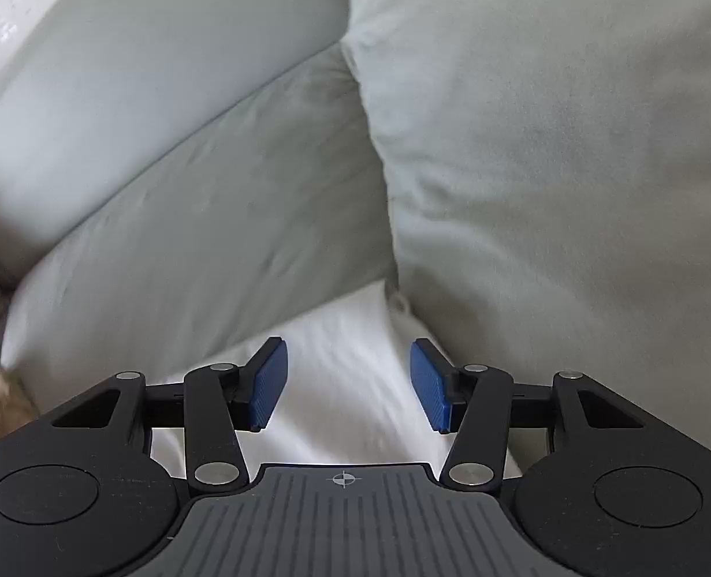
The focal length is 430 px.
the point at column 169, row 326 camera distance - 15.0 inches
the large grey cushion at pixel column 599, row 147 camera distance - 7.0 inches
the point at column 211, row 412 camera distance - 3.0 inches
the point at column 703, row 409 camera distance - 5.0 inches
the point at column 64, row 287 camera distance - 20.9 inches
the point at column 648, row 324 camera distance - 6.0 inches
straight-line distance the large grey cushion at pixel column 599, row 147 to the point at column 547, row 89 - 1.8 inches
